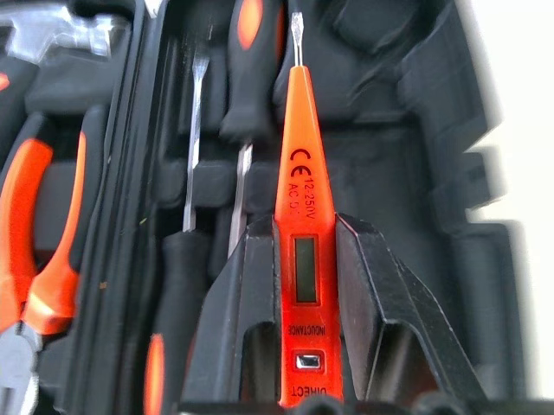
The distance from the camera to the slim orange tester at (297, 155) is 9.7 cm.
Of the point at (42, 347) and the point at (500, 263), the one in front from the camera's view is the point at (500, 263).
The point at (43, 324) sits 13.8 cm from the camera.
The difference in camera distance, the point at (177, 47) minus the point at (235, 308), is 11.1 cm.
The picture puts the point at (360, 386) at a depth of 6.9 cm.
